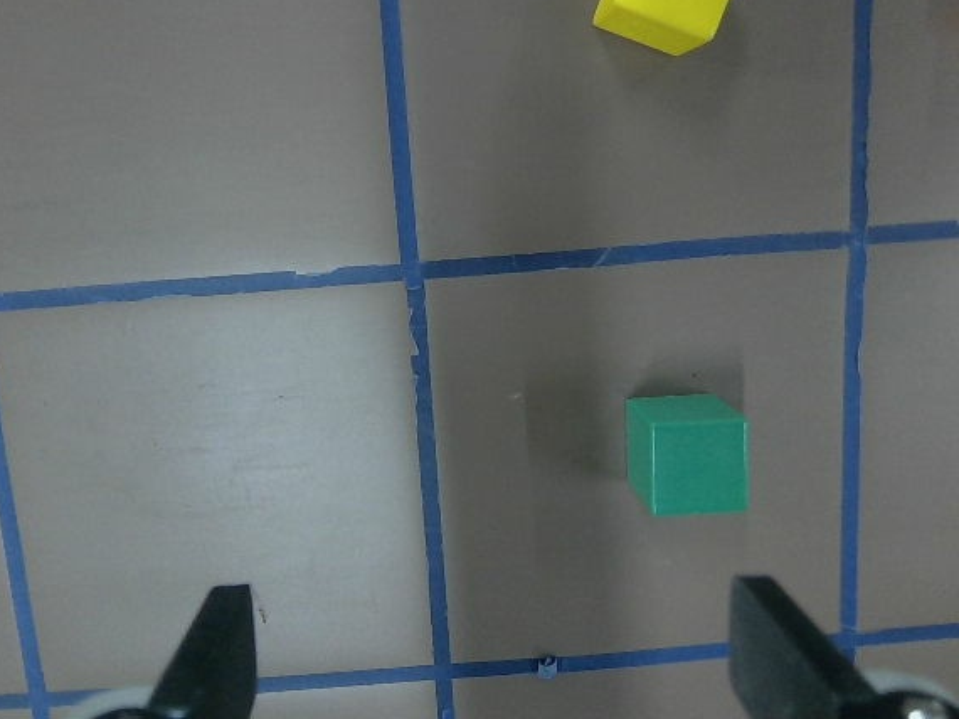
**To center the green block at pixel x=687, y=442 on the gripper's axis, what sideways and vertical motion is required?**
Shift 11.6 centimetres to the right and 3.0 centimetres down.

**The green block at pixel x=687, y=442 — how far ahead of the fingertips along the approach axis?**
I'd say 22.5 centimetres.

